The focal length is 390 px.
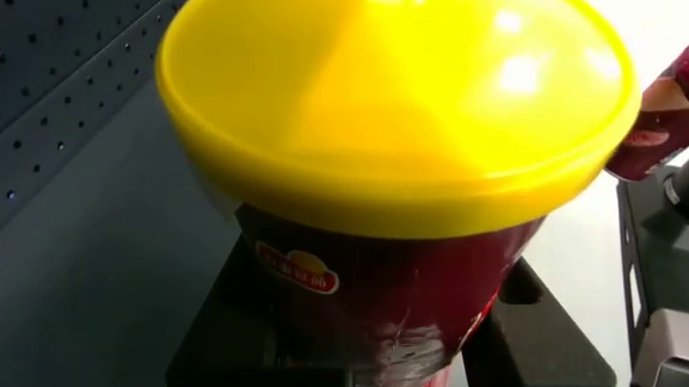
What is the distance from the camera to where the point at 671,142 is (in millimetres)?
378

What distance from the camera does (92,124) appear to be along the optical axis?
32.3 centimetres

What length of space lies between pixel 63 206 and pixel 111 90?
11.5 cm

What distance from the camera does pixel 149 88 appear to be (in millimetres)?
369

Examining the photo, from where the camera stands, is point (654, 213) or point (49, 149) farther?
point (654, 213)

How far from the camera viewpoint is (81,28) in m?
0.300

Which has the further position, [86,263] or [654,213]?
[654,213]

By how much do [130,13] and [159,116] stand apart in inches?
3.72

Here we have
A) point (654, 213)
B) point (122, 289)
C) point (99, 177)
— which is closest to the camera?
point (122, 289)

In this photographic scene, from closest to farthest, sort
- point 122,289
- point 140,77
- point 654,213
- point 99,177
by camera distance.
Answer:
point 122,289 → point 99,177 → point 140,77 → point 654,213

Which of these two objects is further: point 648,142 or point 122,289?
point 648,142

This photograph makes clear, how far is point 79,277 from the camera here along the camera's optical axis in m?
0.247

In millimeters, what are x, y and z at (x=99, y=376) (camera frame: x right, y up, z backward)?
(-137, -103, -213)

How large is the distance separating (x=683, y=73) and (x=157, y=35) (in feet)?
1.601

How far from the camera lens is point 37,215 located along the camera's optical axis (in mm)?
272

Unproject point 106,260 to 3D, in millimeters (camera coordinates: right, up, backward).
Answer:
(-158, -45, -255)

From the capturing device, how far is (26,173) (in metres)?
0.273

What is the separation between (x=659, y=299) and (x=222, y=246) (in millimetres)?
423

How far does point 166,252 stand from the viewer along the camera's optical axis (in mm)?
262

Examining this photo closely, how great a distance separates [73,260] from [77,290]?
0.023 m

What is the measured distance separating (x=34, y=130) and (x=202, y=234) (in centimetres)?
14.3

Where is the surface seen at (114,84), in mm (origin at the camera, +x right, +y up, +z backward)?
(-202, 96, -339)

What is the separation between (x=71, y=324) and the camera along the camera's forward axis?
0.752 ft
